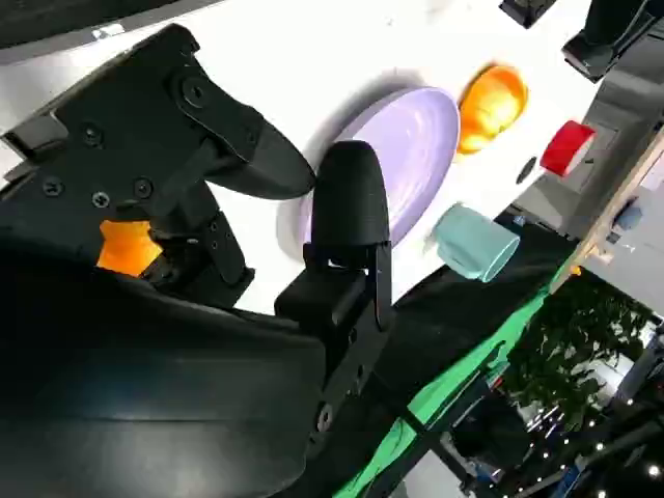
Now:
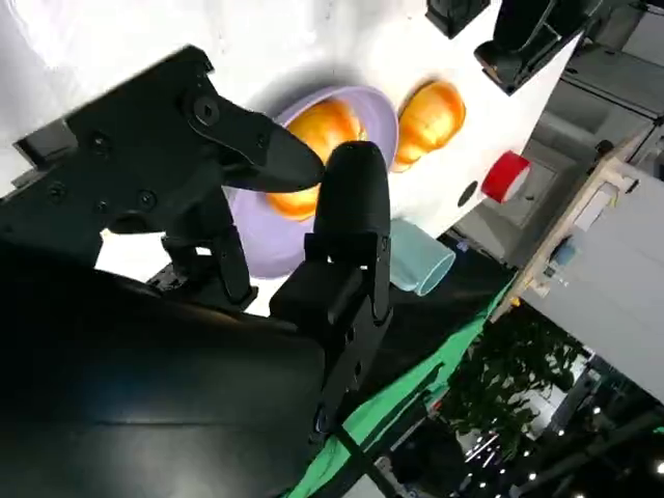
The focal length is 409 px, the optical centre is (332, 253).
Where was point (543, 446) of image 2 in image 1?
[610, 416]
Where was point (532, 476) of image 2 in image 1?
[599, 446]
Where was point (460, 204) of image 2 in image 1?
[518, 182]
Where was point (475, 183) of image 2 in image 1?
[534, 158]
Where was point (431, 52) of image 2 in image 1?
[494, 38]
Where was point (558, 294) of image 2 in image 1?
[624, 260]
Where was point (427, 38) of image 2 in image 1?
[488, 25]
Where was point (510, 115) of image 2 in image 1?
[572, 84]
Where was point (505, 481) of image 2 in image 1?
[570, 452]
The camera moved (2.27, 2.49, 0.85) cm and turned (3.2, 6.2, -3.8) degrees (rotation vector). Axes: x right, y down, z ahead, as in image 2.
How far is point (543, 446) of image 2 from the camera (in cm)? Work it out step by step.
In image 1: (610, 416)
Lens distortion: small
Corrected for the turn = (610, 416) rotated by (-3.2, -6.2, 3.8) degrees = (544, 448)
Parallax in y = 448 - 446 = 2 px, too small to triangulate
Estimated depth ~ 388.2 cm
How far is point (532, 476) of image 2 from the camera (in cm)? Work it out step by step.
In image 1: (599, 446)
Lens distortion: small
Corrected for the turn = (599, 446) rotated by (-3.2, -6.2, 3.8) degrees = (533, 477)
Parallax in x = 533 - 532 = 1 px, too small to triangulate
Estimated depth ~ 384.0 cm
